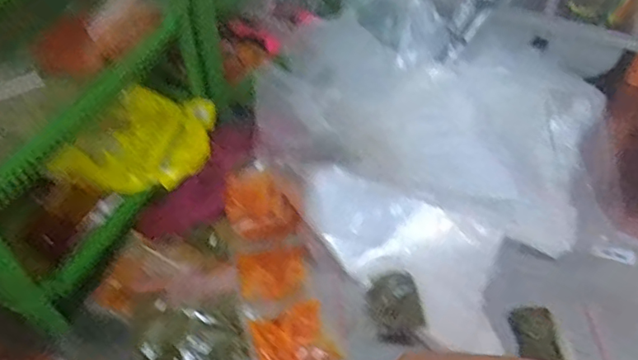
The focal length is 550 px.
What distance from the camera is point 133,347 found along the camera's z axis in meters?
0.53

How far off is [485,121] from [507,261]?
0.21 meters

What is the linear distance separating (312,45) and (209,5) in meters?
0.17

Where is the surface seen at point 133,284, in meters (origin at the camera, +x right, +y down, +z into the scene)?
(-0.182, 0.102, 0.559)

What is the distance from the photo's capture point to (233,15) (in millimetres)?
841

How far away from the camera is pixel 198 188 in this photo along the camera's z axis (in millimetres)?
643

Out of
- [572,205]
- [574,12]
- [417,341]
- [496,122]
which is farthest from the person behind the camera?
[574,12]

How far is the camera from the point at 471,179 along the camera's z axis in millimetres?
615

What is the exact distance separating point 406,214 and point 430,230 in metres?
0.03

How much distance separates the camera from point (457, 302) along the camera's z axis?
537 mm

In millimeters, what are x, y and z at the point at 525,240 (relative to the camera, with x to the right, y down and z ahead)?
(228, 67, 597)

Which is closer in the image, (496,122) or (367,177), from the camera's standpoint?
(367,177)

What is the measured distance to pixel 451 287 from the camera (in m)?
0.54

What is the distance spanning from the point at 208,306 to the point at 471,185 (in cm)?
30.8

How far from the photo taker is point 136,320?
539 millimetres

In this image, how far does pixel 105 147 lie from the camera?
1.992 ft

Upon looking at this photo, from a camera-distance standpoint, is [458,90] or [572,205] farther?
[458,90]

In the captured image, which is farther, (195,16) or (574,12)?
(574,12)

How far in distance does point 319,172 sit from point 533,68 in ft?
1.31

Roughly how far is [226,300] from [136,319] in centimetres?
8.5

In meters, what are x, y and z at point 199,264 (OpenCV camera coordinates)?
(-0.120, 0.085, 0.565)

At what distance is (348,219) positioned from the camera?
56.0 cm

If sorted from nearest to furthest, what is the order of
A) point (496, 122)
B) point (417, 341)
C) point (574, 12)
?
point (417, 341), point (496, 122), point (574, 12)
